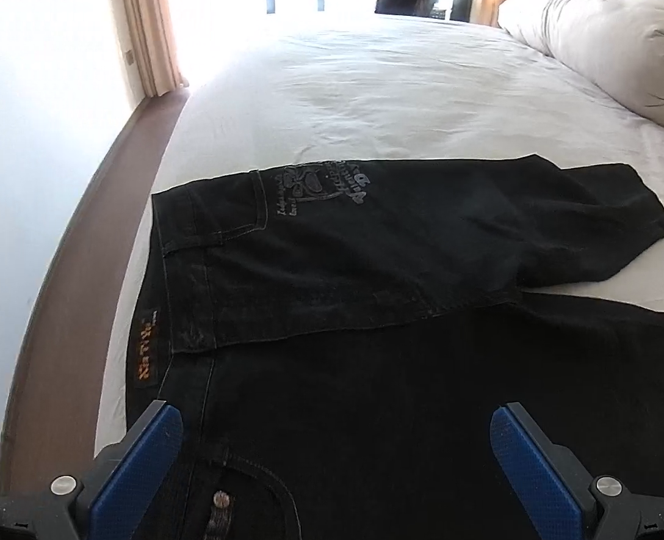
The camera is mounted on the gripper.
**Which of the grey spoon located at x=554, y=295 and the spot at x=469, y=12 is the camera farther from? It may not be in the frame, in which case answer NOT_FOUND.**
NOT_FOUND

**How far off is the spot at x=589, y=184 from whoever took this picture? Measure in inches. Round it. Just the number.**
18

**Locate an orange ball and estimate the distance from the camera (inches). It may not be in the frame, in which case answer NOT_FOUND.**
NOT_FOUND

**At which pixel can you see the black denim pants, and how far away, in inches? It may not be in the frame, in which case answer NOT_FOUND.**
x=408, y=393, 10 inches

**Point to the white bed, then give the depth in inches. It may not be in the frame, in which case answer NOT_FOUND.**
x=378, y=88, 25 inches

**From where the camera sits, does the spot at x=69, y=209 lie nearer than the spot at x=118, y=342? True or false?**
false

